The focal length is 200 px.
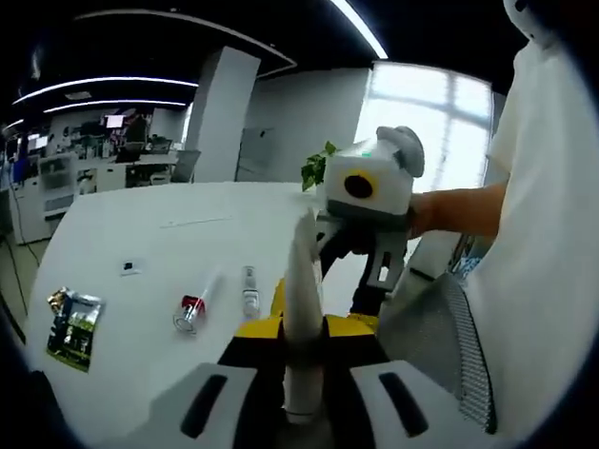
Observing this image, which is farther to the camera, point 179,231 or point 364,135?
point 364,135

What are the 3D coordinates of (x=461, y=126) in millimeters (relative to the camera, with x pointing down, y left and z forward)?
(-1179, -1907, 1580)

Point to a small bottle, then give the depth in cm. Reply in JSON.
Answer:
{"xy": [249, 290], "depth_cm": 32.9}

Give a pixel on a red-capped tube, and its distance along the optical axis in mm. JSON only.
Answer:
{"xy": [191, 309], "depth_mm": 251}

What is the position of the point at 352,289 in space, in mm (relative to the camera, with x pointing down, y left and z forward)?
(150, -122, 436)

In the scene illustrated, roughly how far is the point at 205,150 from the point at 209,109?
61.2 centimetres

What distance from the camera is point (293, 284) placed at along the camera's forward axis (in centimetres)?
9.3

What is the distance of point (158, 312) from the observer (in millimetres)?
249

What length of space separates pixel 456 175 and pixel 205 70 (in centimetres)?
386.1

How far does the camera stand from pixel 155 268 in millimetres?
345

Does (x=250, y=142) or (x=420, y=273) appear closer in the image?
(x=420, y=273)

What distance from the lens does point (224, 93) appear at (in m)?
2.347

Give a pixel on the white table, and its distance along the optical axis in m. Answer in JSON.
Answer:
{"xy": [139, 235], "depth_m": 0.436}

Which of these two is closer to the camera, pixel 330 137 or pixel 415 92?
pixel 415 92

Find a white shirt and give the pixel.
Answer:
(549, 235)

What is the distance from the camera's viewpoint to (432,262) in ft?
6.536

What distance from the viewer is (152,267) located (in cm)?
34.4

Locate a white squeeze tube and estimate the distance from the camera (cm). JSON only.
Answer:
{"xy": [303, 311], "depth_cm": 8.8}

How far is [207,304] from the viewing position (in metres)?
0.302

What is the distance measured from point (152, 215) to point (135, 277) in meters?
0.355

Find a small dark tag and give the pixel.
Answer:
(129, 266)

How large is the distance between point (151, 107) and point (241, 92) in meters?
3.401

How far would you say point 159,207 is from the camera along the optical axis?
0.644 meters
